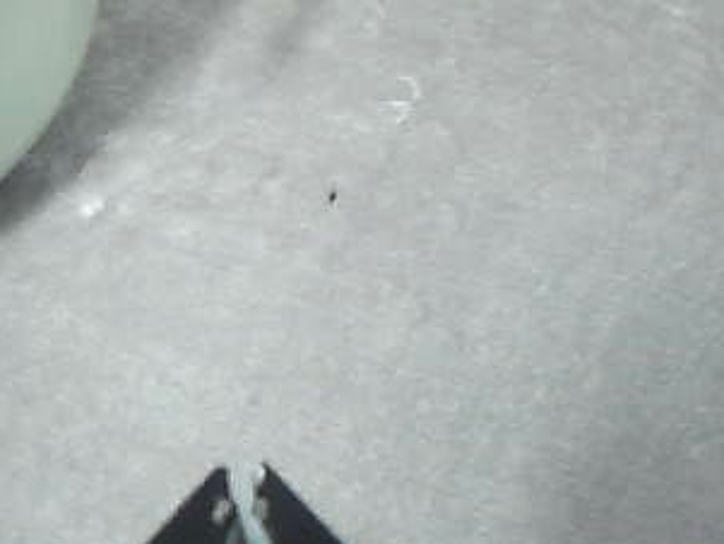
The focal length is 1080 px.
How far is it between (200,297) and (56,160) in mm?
79

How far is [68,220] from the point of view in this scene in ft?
1.240

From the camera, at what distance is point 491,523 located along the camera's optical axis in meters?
0.339

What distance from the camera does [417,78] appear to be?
0.420m

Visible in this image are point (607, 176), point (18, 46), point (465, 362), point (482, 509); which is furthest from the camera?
point (607, 176)

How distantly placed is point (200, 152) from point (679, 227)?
17.2cm

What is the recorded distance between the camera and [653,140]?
0.413 m

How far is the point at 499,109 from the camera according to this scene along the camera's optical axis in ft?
1.363

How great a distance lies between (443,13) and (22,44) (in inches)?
7.07

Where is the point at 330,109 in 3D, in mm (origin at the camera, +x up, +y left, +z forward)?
(61, 12, 410)

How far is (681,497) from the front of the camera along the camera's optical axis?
348 millimetres

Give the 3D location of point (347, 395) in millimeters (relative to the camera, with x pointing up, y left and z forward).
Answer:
(-41, 5, 355)

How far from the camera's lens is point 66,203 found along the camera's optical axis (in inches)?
15.02

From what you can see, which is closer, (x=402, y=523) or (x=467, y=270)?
(x=402, y=523)

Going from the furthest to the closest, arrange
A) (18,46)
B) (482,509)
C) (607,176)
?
(607,176) > (482,509) > (18,46)

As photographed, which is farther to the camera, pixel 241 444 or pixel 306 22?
pixel 306 22

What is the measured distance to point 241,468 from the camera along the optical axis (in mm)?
340

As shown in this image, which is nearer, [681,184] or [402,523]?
[402,523]

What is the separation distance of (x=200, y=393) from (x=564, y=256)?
135mm

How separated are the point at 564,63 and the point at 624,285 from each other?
0.096 m

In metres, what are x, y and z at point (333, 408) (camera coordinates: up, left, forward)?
(-0.044, 0.009, 0.353)

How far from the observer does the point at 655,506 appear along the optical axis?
34.6 cm

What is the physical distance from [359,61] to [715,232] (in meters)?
0.143
